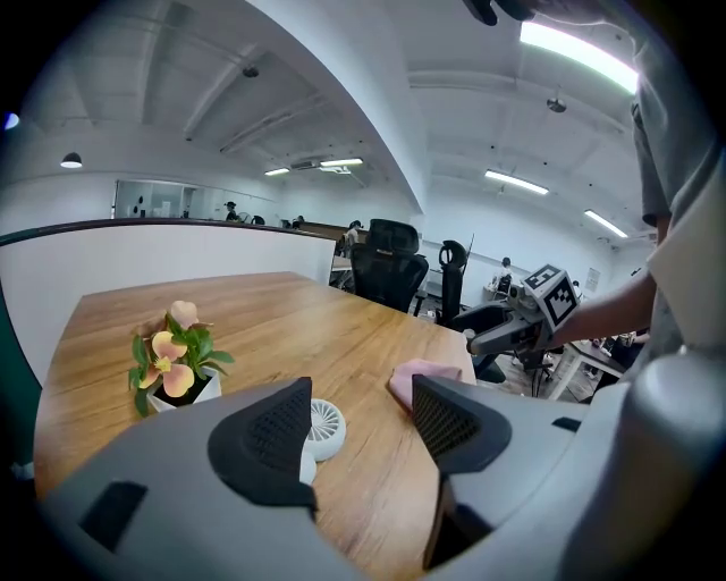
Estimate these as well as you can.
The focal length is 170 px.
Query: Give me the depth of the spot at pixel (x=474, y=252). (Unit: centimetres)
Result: 373 centimetres
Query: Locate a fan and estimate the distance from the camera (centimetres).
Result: (x=324, y=427), 16 centimetres
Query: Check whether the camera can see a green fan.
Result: no
